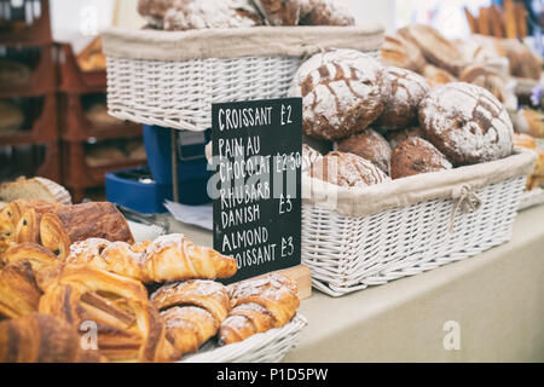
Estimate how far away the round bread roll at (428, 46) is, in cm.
276.2
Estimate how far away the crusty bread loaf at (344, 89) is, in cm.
149.0
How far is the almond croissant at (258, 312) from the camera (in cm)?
97.7
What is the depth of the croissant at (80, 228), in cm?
116.1
